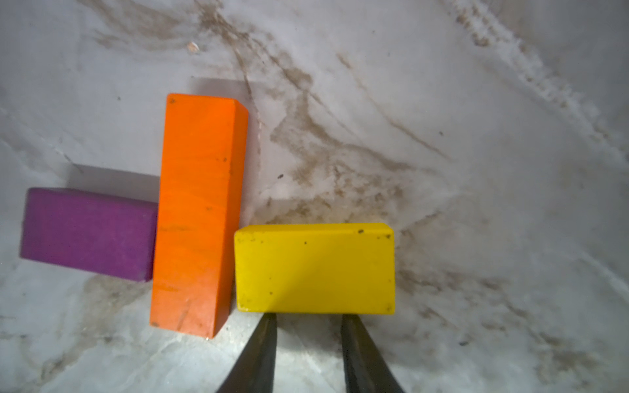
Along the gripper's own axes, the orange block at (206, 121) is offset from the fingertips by 0.040 m to the left, 0.073 m up and 0.024 m forward.
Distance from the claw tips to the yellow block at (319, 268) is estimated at 0.029 m.
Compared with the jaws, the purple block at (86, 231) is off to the left.
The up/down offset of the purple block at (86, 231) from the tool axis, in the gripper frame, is 0.035 m up.
